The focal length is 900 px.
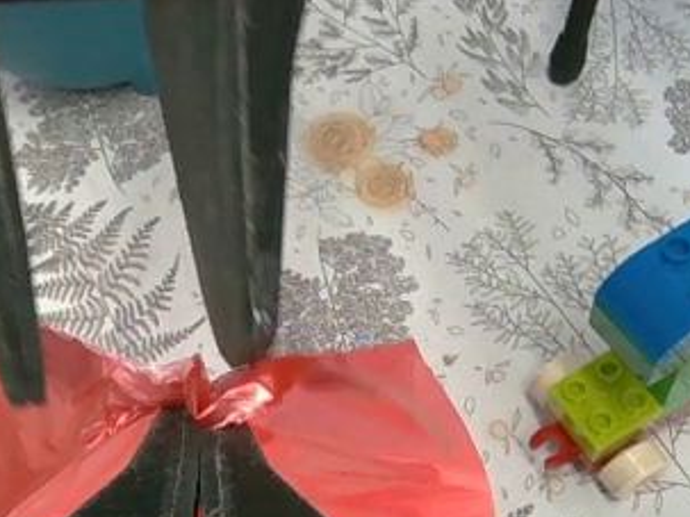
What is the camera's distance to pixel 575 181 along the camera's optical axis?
482 mm

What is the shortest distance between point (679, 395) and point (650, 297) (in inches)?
2.95

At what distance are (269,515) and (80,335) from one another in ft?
1.343

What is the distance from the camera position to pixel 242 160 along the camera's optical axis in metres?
0.118

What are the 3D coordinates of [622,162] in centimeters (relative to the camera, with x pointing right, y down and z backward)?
(13.9, -4.8, -48.3)

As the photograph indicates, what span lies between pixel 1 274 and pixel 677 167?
0.426m

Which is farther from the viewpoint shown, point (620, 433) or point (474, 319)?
point (474, 319)

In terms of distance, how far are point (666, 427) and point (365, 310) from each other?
147 millimetres

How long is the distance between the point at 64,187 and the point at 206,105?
0.429 m

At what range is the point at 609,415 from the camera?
0.371m

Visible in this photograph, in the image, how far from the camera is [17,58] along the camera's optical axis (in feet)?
1.654

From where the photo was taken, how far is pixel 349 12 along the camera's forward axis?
55.8 cm

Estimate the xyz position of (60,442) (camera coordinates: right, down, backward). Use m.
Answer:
(-0.047, 0.031, -0.143)

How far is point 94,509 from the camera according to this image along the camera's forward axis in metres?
0.092

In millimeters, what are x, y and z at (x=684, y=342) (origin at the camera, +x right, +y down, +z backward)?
(111, 28, -313)

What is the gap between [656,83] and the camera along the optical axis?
503 mm

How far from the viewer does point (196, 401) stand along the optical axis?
0.137 m

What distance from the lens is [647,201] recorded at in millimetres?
471

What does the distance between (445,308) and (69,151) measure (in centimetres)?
25.0
